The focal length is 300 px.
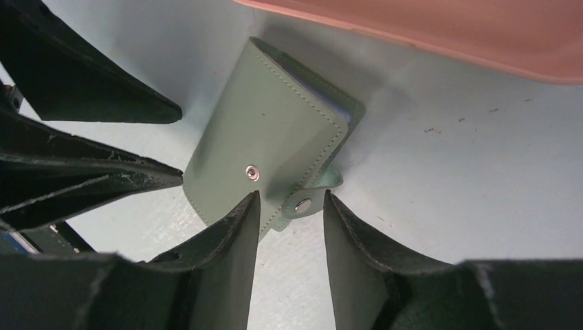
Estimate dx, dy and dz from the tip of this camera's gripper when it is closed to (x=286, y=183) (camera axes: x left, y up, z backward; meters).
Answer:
(0.002, 0.008, -0.001)

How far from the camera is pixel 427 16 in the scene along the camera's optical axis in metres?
0.141

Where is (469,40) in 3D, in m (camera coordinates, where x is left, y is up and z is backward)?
(-0.083, 0.059, -0.139)

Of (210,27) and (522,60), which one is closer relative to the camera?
(522,60)

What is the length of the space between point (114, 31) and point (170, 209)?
13.0 cm

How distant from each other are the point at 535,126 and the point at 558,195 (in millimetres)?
41

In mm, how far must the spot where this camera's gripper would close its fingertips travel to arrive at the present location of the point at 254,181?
24

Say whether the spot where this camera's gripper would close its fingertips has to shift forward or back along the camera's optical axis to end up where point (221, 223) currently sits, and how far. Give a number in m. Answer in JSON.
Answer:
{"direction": "back", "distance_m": 0.049}

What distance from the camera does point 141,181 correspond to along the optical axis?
0.156 metres

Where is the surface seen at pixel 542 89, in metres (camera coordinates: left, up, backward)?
(-0.120, 0.037, -0.142)

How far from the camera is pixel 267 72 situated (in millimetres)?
146

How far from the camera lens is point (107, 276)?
0.104 feet

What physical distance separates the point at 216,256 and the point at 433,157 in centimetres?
13.7

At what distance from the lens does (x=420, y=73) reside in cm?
15.3

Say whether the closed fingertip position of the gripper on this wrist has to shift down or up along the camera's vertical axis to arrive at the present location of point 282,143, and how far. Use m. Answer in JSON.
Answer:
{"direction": "up", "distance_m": 0.028}

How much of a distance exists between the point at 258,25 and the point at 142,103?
82 millimetres

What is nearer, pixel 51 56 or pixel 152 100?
pixel 51 56

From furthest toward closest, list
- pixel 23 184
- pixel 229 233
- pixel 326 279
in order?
pixel 326 279 > pixel 23 184 > pixel 229 233

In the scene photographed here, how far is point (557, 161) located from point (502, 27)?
2.93 inches

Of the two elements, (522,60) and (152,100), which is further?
(152,100)

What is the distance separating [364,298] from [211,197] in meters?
0.136

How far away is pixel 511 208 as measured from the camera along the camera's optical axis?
16.4 cm

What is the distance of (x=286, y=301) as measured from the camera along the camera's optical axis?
0.231m

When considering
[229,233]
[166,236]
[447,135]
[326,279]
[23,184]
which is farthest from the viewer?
[166,236]

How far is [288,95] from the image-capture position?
0.142 meters

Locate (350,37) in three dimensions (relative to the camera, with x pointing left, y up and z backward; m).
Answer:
(-0.030, 0.068, -0.156)

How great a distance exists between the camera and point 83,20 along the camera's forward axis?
19.5cm
